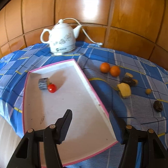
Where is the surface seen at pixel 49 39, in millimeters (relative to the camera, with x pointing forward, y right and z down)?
(355, -191, -244)

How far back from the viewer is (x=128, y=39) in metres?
0.43

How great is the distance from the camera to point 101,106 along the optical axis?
0.17m

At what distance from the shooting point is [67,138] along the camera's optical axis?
5.37 inches

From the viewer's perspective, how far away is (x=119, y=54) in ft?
1.44

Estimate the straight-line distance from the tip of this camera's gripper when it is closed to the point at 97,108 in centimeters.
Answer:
6.6

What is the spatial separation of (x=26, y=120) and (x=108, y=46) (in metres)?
0.60

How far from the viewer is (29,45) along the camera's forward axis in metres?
0.59

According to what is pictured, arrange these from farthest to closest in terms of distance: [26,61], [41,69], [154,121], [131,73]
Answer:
1. [26,61]
2. [131,73]
3. [41,69]
4. [154,121]

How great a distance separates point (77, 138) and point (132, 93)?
0.22 metres

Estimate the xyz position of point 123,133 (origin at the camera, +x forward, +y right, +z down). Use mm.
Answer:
(59, 38, 49)

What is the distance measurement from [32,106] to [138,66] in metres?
0.51

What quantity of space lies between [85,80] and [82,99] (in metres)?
0.06

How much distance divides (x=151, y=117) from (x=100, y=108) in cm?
18.0

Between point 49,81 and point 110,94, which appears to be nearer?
point 110,94

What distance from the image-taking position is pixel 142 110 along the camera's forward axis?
0.18m

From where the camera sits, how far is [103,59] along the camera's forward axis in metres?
0.37

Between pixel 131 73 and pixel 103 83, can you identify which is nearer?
pixel 103 83

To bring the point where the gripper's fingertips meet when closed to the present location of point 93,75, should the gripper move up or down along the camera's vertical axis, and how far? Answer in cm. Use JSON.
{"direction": "up", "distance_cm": 7.1}

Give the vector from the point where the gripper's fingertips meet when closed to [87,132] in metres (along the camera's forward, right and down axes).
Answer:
(0.020, -0.005, 0.058)

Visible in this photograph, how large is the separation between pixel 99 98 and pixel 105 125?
64 mm

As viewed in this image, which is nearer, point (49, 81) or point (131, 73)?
point (49, 81)

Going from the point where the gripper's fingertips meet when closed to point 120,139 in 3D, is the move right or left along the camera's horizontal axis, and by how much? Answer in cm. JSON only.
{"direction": "right", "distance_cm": 2.5}

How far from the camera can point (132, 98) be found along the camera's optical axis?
21.7 cm

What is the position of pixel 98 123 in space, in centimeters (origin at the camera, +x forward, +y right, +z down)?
(16.1, 3.2, 8.9)

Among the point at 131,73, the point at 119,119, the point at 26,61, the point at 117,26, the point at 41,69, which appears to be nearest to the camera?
the point at 119,119

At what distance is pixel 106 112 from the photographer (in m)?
0.15
